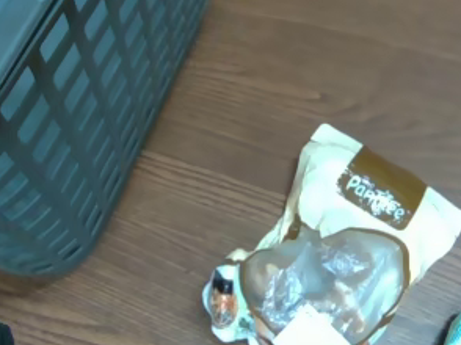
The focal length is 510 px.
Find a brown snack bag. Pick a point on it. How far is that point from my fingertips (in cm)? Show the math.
Where the fingertips would meet: pixel (243, 343), depth ≈ 9.5 cm
Brown snack bag: pixel (303, 295), depth ≈ 38.8 cm
Forward = object depth − fingertip depth = 38.8 − 9.5 = 29.3 cm
Right of the fingertips ≈ 4.3 cm
Down from the fingertips ≈ 6.7 cm
Straight-line distance = √(forward² + right² + down²) = √(29.3² + 4.3² + 6.7²) = 30.4 cm
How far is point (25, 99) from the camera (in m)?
0.245
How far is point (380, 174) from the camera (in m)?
0.450
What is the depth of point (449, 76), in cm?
53.1
